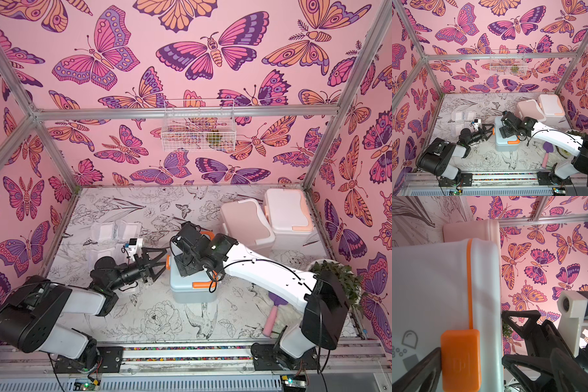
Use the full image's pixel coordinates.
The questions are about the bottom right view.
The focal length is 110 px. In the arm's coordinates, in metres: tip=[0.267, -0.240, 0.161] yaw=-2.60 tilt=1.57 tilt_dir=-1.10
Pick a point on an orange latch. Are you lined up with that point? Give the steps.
Orange latch: pixel (460, 358)
Going straight down, the gripper lands at: (412, 358)
Gap right in the image ≈ -0.012 m (measured parallel to the ground, though from here the point appears right of the landing spot)
Gap up in the image ≈ -0.009 m
Image right, in the arm's axes = (cos(yaw), sin(yaw)) = (cos(-2.60), sin(-2.60)) = (-0.857, -0.516)
Image up, in the arm's axes = (-sin(yaw), cos(yaw)) = (0.516, -0.857)
Move = gap right × image right + gap up × image up = -0.012 × (-0.857, -0.516) + (-0.009) × (0.516, -0.857) = (0.006, 0.014) m
New position = tip + move = (0.267, -0.240) + (0.006, 0.014) = (0.273, -0.226) m
Length of the move = √(0.006² + 0.014²) = 0.015 m
Lined up (within 0.02 m)? 0.015 < 0.02, so yes
